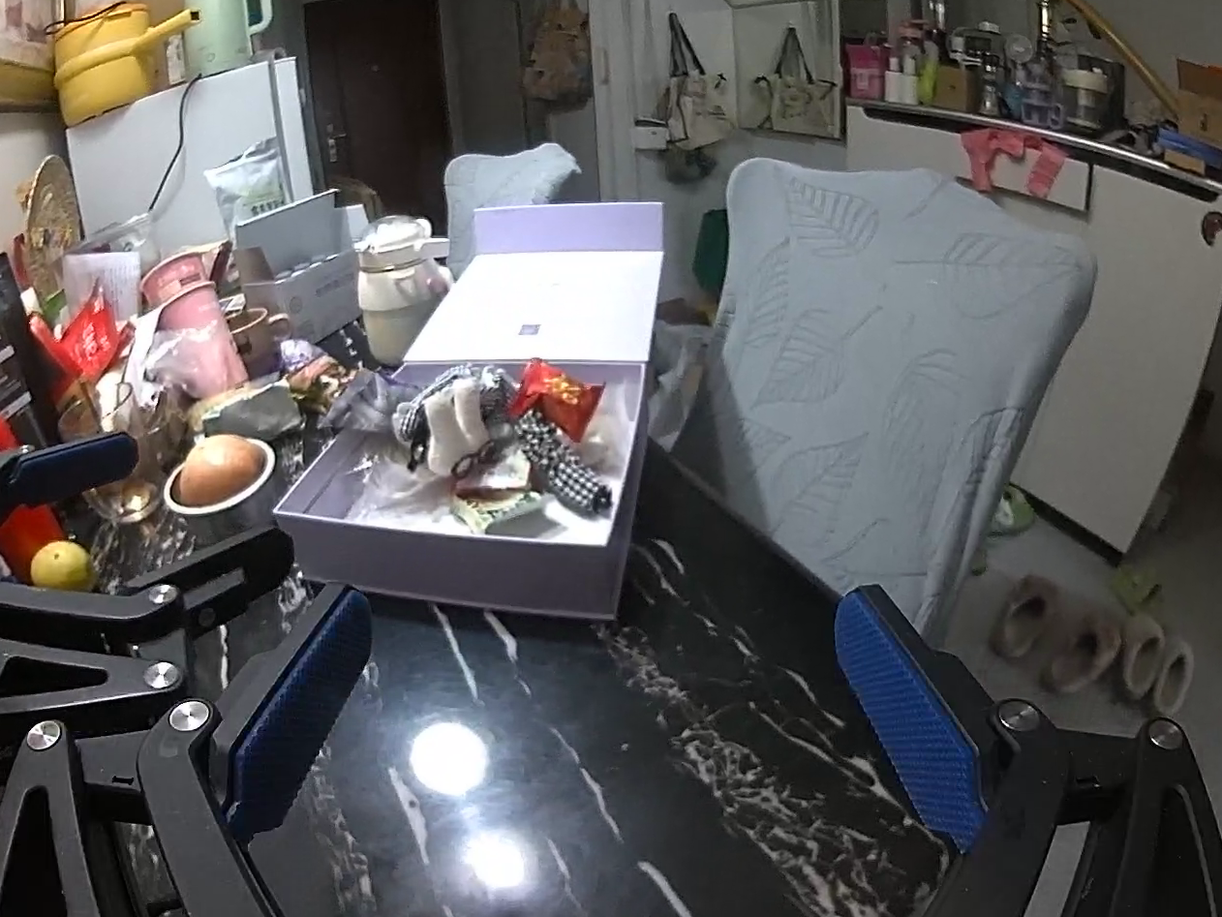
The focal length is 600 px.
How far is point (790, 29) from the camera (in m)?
2.113
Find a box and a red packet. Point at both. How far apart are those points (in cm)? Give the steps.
Box: pixel (559, 286), depth ≈ 60.3 cm
Red packet: pixel (565, 399), depth ≈ 43.4 cm
Difference in the image plane ≈ 12.3 cm
Depth difference = 60.3 − 43.4 = 16.9 cm
Distance = √(difference in the image plane² + depth difference²) = √(12.3² + 16.9²) = 20.9 cm
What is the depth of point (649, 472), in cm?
45.8
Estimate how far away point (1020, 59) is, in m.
1.161
